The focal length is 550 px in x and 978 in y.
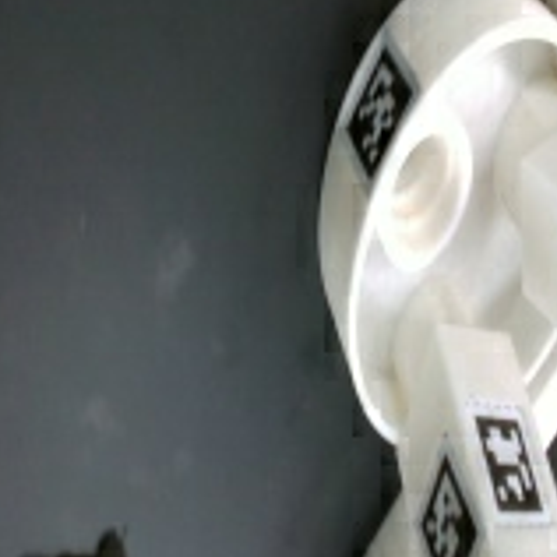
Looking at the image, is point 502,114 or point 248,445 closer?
point 502,114

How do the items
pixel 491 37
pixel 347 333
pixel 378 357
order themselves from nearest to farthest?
1. pixel 491 37
2. pixel 347 333
3. pixel 378 357

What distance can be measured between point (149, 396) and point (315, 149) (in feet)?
0.26

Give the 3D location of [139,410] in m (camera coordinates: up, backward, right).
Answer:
(-0.027, -0.209, -0.050)

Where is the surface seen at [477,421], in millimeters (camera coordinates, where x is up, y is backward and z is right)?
(-27, -180, 66)

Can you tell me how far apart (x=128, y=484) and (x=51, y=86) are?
0.306ft

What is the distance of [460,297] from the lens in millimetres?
210

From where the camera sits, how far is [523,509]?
17.2cm

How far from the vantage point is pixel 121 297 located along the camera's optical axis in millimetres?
191

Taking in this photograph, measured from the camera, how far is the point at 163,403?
0.21m

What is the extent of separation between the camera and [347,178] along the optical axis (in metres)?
0.18

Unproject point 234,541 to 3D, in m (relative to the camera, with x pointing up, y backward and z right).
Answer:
(-0.065, -0.246, -0.019)

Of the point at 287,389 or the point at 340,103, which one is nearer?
the point at 340,103

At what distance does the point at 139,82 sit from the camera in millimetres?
169

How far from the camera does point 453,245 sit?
20.9cm

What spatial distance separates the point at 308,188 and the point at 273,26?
36mm

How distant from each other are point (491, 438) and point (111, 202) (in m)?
0.13

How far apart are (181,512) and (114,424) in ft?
0.13

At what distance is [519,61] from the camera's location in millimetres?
185

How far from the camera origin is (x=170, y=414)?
8.39 inches

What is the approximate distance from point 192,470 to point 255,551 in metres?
0.04

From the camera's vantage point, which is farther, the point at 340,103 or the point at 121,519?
the point at 121,519

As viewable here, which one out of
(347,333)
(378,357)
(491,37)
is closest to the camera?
(491,37)
